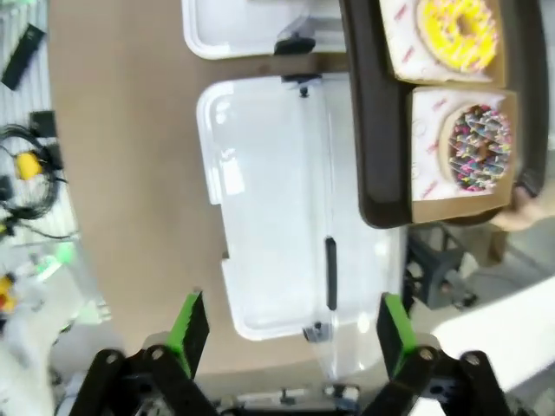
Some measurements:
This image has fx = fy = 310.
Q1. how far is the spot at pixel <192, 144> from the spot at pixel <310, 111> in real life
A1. Somewhere around 7.4 inches.

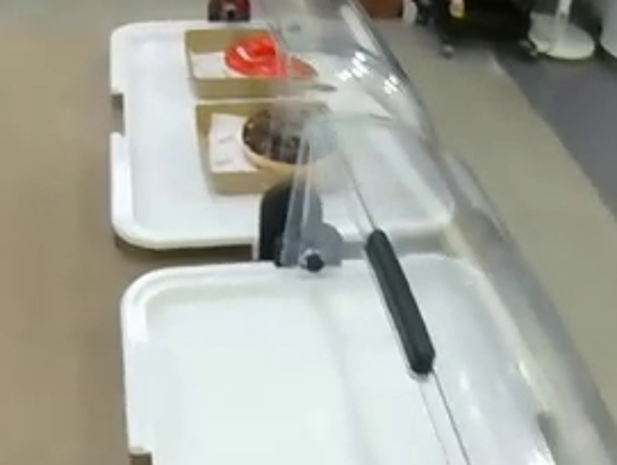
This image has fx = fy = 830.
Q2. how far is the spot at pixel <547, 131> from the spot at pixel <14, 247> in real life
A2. Somewhere around 94.2 inches.

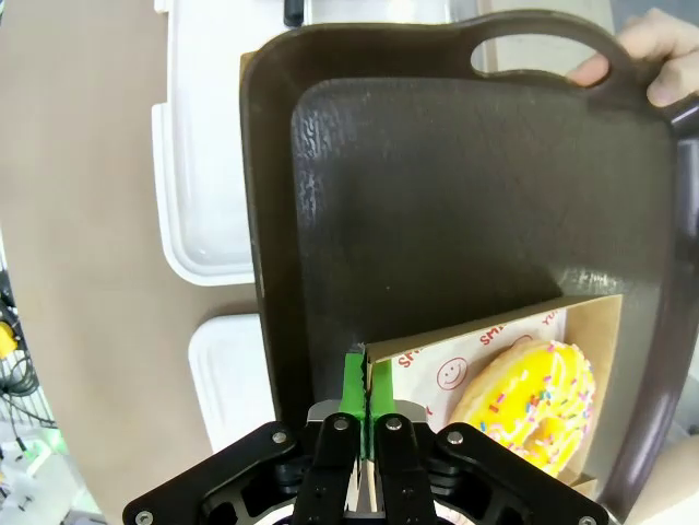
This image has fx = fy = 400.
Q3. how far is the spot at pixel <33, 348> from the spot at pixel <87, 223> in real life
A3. Somewhere around 7.7 inches.

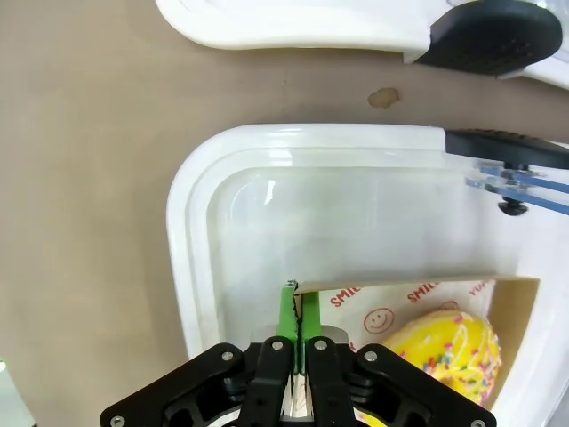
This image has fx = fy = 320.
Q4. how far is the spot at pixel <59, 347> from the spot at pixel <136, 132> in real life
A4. Somewhere around 7.4 inches.

